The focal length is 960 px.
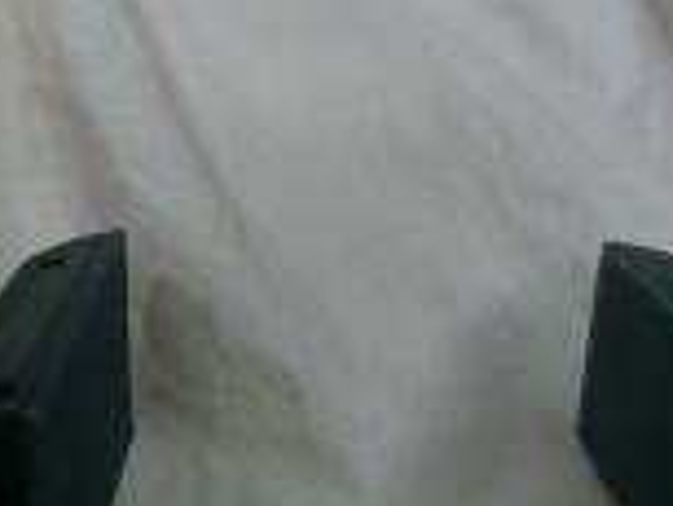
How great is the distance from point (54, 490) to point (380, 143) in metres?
0.076

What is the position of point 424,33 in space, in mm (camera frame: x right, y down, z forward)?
(13, -33, 142)

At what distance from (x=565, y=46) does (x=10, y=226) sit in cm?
8.6

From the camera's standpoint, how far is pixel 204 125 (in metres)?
0.127

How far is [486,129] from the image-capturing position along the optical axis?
0.134m

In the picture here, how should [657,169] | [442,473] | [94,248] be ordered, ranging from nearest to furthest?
[94,248], [442,473], [657,169]

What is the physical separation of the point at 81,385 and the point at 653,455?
47mm

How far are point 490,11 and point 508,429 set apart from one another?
6.7cm

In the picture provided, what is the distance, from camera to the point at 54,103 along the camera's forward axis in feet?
0.400

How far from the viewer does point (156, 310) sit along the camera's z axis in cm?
11.0

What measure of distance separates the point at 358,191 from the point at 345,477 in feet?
0.126

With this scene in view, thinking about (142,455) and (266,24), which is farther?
(266,24)

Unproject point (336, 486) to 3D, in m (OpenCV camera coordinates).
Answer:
(0.000, 0.025, 0.104)

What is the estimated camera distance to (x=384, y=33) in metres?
0.141

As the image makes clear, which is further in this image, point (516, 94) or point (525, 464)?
point (516, 94)

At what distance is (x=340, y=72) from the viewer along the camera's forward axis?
136 millimetres

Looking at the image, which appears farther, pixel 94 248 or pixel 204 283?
pixel 204 283

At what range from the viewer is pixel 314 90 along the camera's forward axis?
0.437 feet

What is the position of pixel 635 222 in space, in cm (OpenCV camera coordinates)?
(3.9, -0.4, 12.8)

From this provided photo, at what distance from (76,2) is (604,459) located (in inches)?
3.45

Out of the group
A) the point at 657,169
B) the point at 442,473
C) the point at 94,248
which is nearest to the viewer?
the point at 94,248

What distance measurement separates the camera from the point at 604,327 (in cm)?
9.1

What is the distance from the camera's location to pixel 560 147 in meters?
0.134
